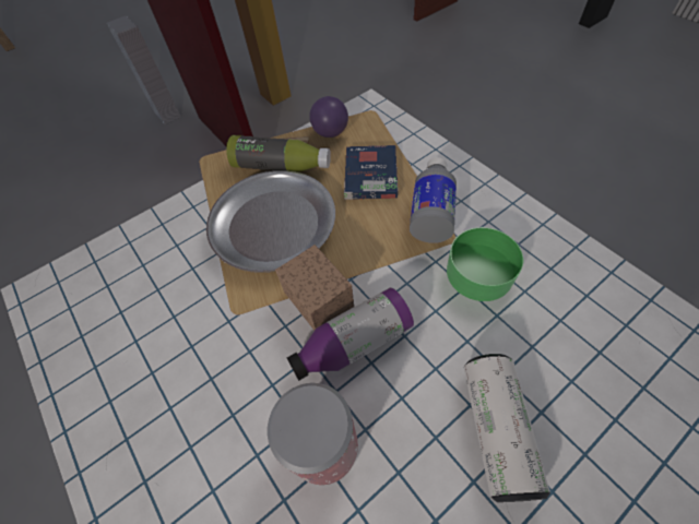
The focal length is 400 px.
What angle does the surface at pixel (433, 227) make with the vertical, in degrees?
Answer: 0
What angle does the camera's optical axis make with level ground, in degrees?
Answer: 56
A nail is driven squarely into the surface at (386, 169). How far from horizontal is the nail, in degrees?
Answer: 90
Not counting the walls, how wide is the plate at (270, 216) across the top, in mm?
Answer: 184
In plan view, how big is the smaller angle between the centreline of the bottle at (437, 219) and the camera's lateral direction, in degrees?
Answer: 80
